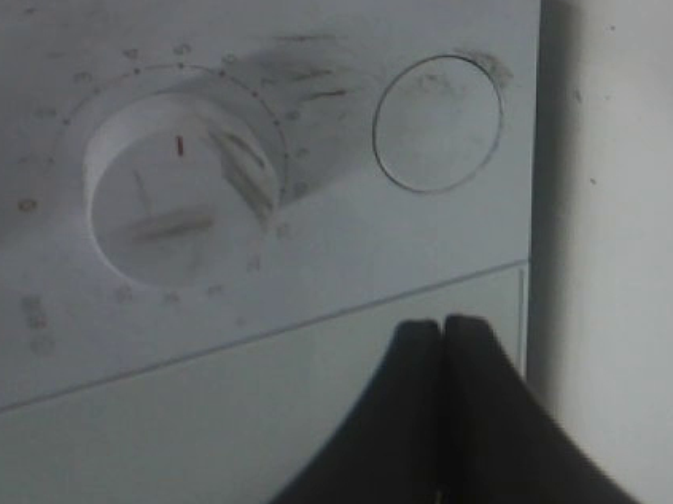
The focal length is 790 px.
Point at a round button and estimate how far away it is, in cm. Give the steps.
Position in the image: (439, 113)
Edges: (437, 58), (437, 191)
Size in the image = 191 − 58 = 133 px
Actual size ≈ 3.4 cm
Distance from the camera = focal length × actual size ÷ size in the image = 790 × 3.4 ÷ 133 = 20.2 cm
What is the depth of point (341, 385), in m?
0.212
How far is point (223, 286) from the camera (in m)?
0.185
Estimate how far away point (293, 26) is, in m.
0.170
